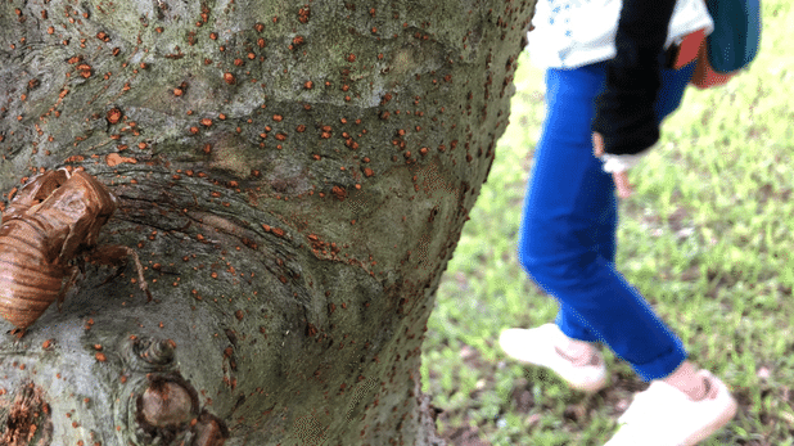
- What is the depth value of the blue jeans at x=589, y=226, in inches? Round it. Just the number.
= 55
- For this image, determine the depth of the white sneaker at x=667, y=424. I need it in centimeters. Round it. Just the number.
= 149
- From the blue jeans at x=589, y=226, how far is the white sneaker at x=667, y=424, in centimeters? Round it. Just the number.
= 33
